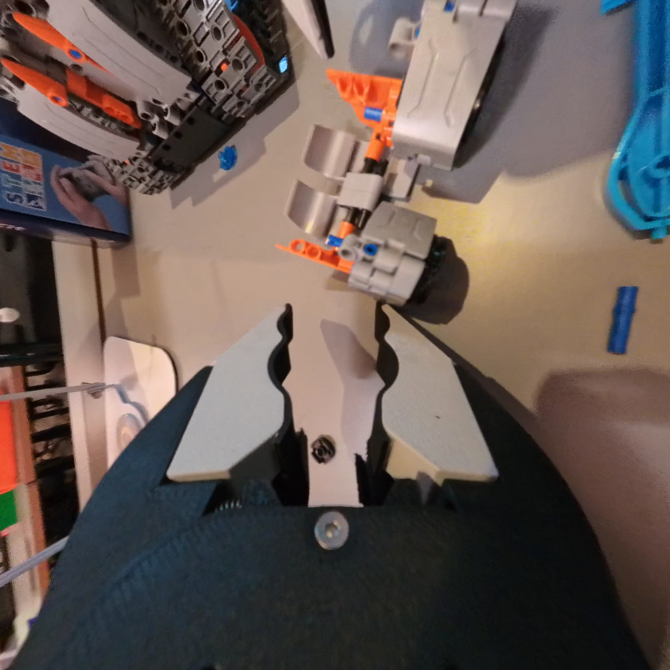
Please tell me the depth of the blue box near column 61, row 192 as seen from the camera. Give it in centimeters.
Approximately 25.5 cm.
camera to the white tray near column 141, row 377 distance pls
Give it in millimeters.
That's 307 mm.
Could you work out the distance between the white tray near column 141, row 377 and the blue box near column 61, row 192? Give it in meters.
Looks like 0.187 m.
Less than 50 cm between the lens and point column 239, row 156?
Yes.
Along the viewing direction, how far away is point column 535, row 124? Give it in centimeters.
11.2 cm.
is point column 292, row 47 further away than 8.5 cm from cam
Yes.
